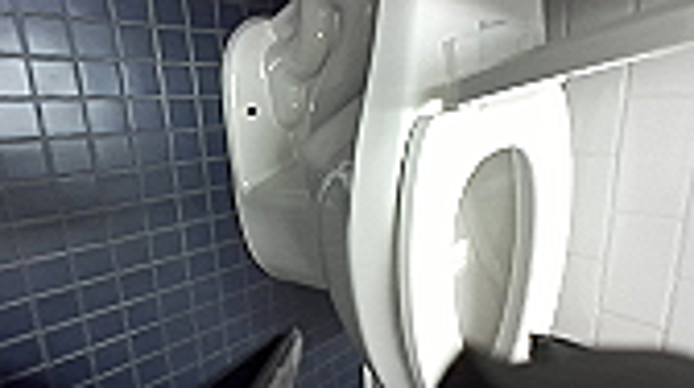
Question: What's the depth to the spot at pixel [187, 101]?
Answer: 57.5 cm

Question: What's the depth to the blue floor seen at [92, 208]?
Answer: 51.3 cm

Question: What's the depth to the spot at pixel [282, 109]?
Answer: 63.1 cm

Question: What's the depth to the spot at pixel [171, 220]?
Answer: 58.5 cm

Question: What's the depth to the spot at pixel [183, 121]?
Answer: 57.5 cm

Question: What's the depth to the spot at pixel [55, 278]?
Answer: 49.6 cm

